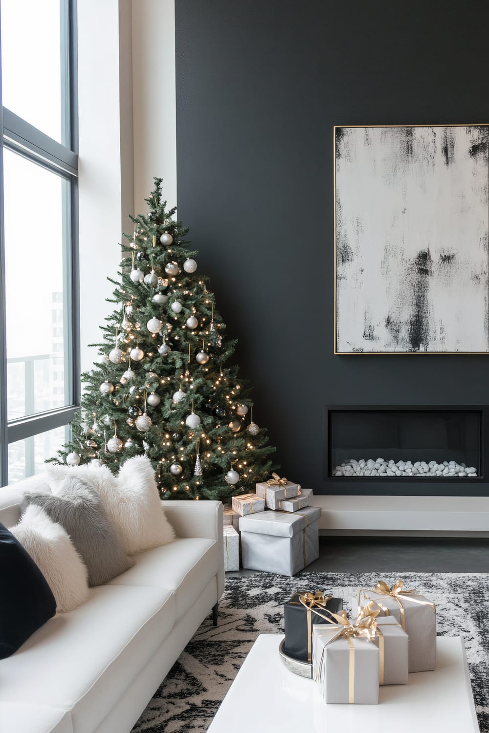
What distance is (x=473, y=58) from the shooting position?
14.6 ft

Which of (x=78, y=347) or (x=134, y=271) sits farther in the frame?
(x=78, y=347)

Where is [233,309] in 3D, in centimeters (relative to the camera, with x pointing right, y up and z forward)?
(-8, 42, 469)

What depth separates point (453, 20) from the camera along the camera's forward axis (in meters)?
4.45

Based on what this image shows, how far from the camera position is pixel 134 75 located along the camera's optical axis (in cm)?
485

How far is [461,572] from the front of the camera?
3.70 m

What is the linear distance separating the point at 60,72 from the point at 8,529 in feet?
12.5

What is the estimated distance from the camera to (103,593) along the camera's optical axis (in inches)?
90.4

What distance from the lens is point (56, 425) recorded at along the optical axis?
14.5 ft

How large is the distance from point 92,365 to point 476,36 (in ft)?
11.8

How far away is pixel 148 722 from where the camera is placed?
222 cm

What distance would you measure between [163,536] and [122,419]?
118 centimetres

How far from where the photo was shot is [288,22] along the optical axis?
455cm

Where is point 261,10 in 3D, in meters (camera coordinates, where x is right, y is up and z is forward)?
(0.12, 2.53, 4.56)

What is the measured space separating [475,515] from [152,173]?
3.34 meters

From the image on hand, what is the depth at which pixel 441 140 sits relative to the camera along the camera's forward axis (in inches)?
174

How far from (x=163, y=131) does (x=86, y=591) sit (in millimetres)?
3614

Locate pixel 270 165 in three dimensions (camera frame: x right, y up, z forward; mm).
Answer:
(188, 1443, 4609)

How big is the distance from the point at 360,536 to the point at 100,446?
194cm

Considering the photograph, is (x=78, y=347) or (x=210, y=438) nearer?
(x=210, y=438)
